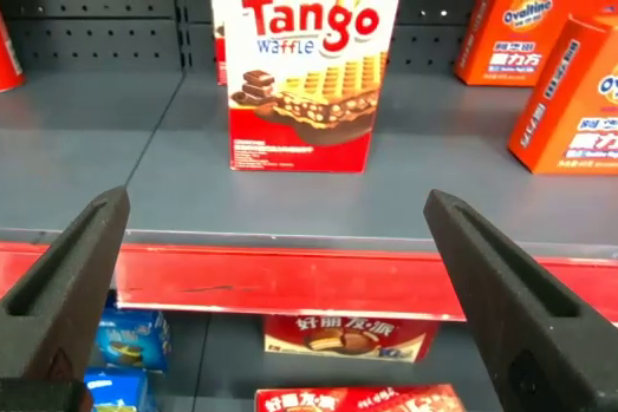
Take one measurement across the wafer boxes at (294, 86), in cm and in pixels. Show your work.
Real size: about 9.5 cm
Opposite edges: (227, 86), (381, 86)
Size in the image = 381 - 227 = 154 px
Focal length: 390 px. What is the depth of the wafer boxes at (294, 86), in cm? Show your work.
Depth = focal length * real size / size in the image = 390 * 9.5 / 154 = 24.1 cm
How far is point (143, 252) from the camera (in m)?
0.23
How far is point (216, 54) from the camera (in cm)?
43.6
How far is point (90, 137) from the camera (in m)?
0.33
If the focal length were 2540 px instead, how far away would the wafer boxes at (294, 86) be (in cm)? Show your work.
Depth = focal length * real size / size in the image = 2540 * 9.5 / 154 = 156.7 cm
